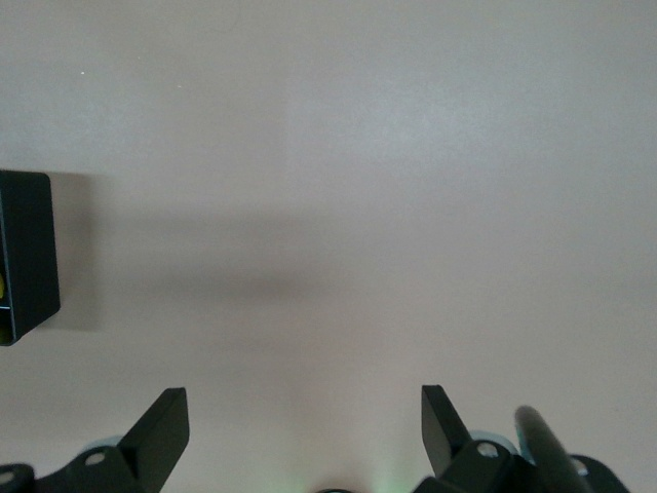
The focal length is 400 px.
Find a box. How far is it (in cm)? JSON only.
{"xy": [26, 247], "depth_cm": 54.1}
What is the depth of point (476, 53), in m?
0.536
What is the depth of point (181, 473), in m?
0.693
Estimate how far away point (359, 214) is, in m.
0.588
